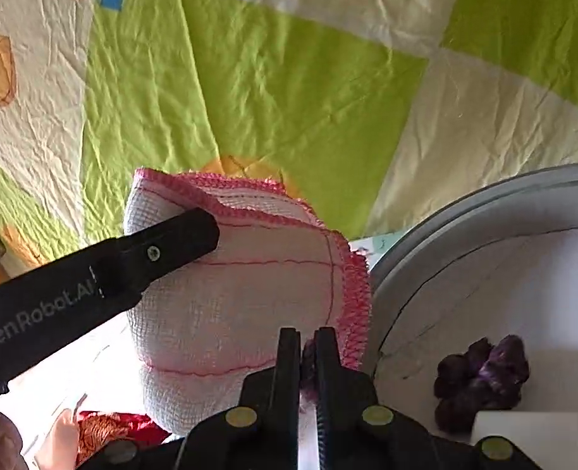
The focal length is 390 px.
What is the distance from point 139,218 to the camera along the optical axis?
0.144 meters

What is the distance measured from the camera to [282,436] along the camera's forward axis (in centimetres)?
7.8

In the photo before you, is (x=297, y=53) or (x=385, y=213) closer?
(x=297, y=53)

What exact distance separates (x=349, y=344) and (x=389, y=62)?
25.3cm

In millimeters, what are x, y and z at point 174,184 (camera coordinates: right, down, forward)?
(-45, -20, 148)

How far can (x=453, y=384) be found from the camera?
0.189 m

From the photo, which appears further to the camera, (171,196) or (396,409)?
(396,409)

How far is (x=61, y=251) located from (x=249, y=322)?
63.5 cm

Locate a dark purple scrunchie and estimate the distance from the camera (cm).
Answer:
(481, 373), 17.9 cm

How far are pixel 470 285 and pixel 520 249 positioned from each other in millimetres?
58

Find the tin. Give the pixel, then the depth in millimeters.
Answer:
[538,190], 261 millimeters

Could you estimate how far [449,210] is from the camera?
278mm

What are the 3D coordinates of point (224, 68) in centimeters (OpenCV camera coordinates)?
(-6.2, -16.0, 34.5)

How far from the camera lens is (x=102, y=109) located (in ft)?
1.378

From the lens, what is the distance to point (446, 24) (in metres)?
0.268

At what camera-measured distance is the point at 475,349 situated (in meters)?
0.197

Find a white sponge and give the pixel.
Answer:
[528, 443]

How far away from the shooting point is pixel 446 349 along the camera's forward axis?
24.1 cm

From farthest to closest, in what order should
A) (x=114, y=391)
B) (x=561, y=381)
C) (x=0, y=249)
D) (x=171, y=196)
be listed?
1. (x=0, y=249)
2. (x=114, y=391)
3. (x=561, y=381)
4. (x=171, y=196)

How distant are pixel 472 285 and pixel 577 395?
0.129 meters
